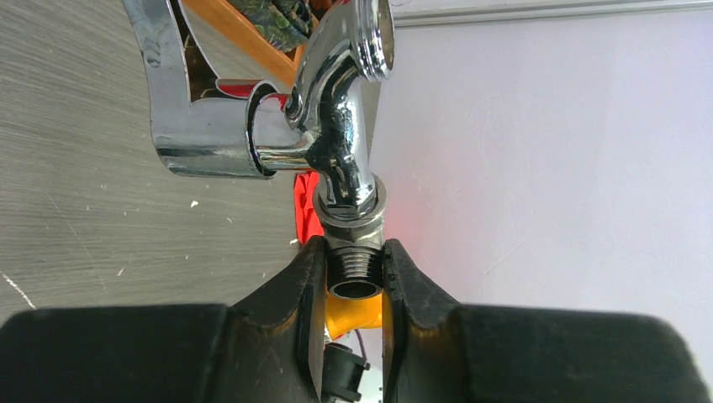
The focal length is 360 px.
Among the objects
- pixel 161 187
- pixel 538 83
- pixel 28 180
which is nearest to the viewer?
pixel 28 180

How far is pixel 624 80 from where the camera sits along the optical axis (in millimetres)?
734

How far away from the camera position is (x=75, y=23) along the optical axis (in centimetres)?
28.8

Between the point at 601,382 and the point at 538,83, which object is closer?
the point at 601,382

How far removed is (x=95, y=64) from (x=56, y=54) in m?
0.028

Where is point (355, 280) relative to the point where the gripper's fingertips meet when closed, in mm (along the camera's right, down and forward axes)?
(2, 9, -24)

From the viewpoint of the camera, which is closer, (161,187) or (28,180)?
(28,180)

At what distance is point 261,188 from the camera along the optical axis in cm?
53.1

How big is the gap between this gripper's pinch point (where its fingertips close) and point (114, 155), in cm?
29.0

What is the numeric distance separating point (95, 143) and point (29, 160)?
50 millimetres

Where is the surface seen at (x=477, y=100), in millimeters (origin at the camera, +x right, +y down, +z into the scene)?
(281, -239, 835)

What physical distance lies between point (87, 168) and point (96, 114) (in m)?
0.047

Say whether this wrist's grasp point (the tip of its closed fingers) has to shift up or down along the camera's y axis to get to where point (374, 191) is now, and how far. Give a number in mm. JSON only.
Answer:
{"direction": "up", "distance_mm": 22}

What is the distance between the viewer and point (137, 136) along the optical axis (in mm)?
347

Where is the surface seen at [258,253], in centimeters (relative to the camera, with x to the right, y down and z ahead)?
(-14.6, 7.5, 54.4)

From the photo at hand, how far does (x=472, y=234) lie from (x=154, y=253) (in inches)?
25.07

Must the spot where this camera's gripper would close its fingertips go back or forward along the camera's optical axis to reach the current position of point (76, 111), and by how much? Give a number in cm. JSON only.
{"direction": "forward", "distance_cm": 14.7}

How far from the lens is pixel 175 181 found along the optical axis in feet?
1.290

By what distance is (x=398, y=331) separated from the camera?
7.7 cm

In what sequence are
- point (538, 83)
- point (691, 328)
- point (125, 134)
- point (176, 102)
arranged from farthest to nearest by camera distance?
point (538, 83) → point (691, 328) → point (125, 134) → point (176, 102)

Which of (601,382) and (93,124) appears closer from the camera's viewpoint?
(601,382)

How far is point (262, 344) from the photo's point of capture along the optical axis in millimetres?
50

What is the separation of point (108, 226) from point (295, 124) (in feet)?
1.038

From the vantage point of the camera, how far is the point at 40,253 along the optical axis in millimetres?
286

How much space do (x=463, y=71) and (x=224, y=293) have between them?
71.3cm

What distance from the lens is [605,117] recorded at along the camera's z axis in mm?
738

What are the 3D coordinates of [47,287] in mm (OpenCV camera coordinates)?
(-252, 69, 294)
